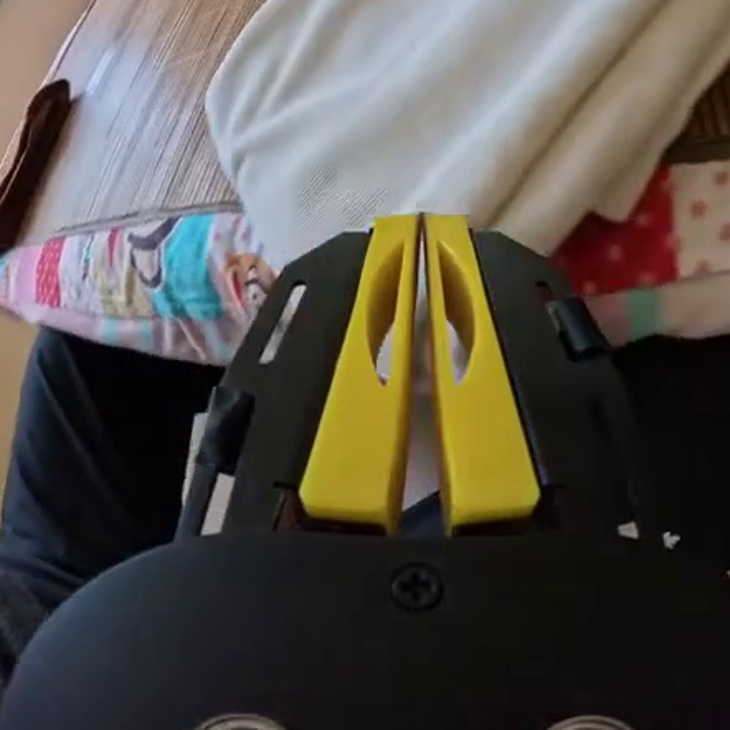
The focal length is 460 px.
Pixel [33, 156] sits 100.4 centimeters from the camera.
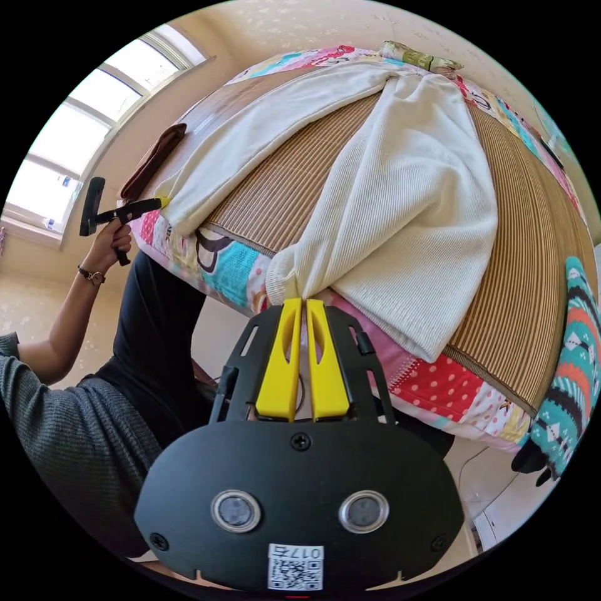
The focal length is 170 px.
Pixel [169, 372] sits 46.8 centimeters from the camera.
